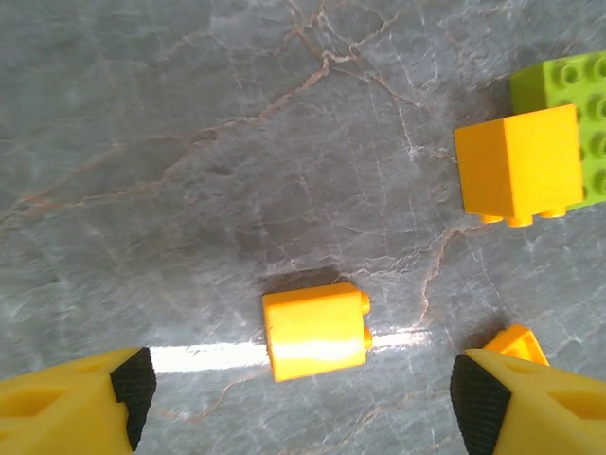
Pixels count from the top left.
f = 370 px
### wrist cam says up or down from the gripper axis for the green lego at pixel (569, 80)?
a. down b. up
b.

### The green lego at pixel (569, 80) sits on which side of the fingers, left or right?
a. left b. right
b.

### Given the gripper's current pointing direction, how far ahead of the fingertips is the orange lego at pixel (318, 334)?
a. 1.0 inches b. 6.1 inches c. 3.3 inches d. 1.8 inches
d.

